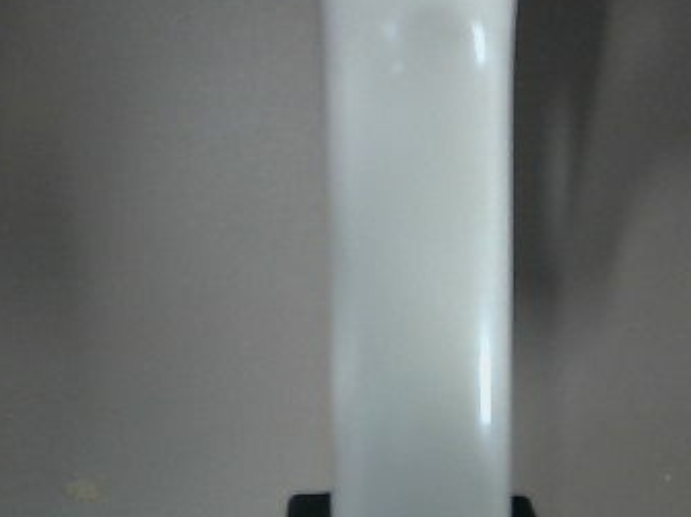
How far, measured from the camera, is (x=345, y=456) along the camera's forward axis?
133 millimetres

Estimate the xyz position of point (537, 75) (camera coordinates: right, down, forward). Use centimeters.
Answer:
(3.9, -3.8, 19.5)

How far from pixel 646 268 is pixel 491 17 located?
11.3 cm

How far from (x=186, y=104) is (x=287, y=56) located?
0.076ft

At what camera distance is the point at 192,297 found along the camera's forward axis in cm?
21.9

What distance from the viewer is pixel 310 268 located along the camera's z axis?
0.217 metres

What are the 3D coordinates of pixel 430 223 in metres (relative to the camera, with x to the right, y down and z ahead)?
(0.011, -0.005, 0.126)

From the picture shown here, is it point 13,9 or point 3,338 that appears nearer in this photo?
point 13,9

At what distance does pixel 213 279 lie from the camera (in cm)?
21.7

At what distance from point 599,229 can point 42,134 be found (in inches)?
4.83

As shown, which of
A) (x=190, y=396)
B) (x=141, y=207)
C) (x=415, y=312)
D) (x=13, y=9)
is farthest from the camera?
(x=190, y=396)

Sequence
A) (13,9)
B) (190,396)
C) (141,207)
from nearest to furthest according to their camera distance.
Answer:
1. (13,9)
2. (141,207)
3. (190,396)

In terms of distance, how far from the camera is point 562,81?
196 mm

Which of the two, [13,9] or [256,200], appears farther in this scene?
[256,200]

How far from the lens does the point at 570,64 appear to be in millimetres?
194

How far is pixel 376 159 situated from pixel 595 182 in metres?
0.097

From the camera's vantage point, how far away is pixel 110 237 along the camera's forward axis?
0.210 meters

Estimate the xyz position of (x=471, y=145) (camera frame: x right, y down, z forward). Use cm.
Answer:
(1.7, -1.5, 12.6)

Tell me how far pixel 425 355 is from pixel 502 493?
0.90 inches

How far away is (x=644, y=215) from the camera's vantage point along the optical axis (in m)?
0.214

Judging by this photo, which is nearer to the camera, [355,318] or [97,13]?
[355,318]

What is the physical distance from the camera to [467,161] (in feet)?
0.414

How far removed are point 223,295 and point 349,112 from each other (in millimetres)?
101
